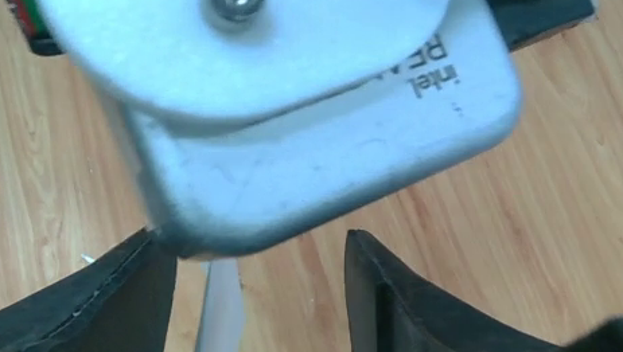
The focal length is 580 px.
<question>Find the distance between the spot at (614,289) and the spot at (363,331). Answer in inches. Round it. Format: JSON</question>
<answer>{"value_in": 18}</answer>
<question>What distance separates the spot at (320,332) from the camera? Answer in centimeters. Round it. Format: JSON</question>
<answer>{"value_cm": 44}</answer>
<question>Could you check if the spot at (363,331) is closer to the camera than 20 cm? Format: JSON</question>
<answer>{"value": true}</answer>
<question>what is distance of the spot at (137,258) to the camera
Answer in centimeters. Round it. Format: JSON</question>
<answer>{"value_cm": 12}</answer>
